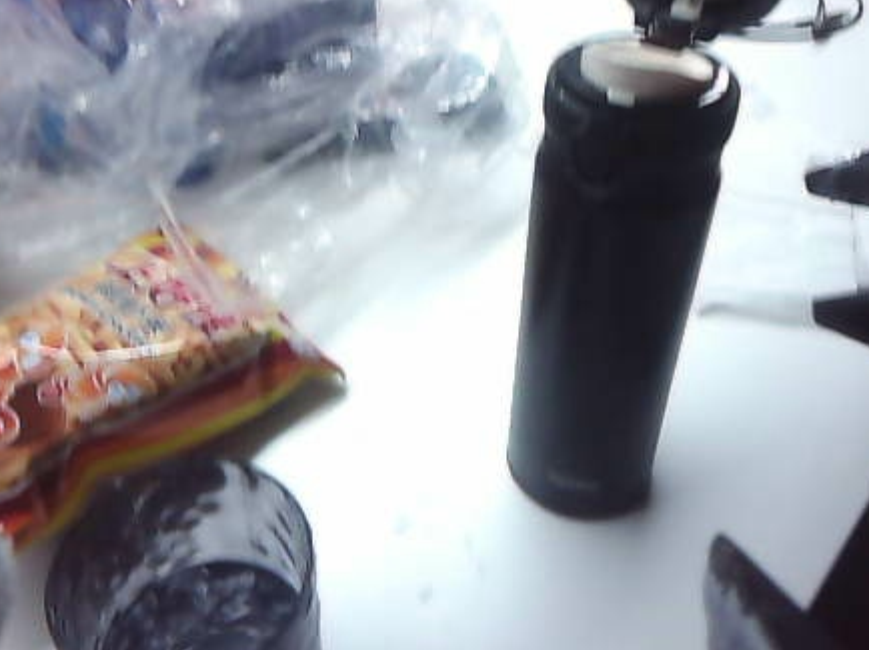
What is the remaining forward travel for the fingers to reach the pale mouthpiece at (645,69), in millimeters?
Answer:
Something like 206 millimeters.
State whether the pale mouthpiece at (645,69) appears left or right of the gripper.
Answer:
Right for the pale mouthpiece at (645,69).
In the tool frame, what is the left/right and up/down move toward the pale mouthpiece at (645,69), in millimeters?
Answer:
Move 74 millimeters right and 21 millimeters down.
